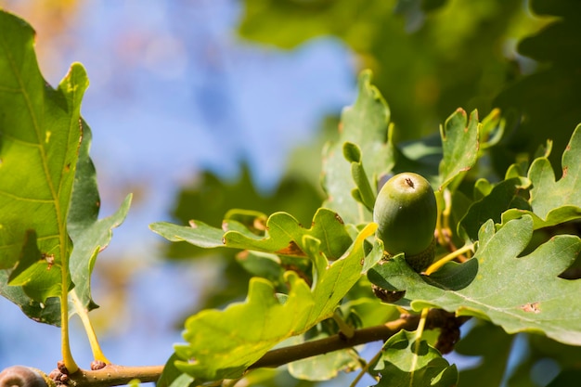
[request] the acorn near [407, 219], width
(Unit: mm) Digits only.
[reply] 15
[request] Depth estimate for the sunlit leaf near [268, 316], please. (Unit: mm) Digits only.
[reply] 232
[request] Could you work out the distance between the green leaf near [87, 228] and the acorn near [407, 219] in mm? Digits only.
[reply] 98
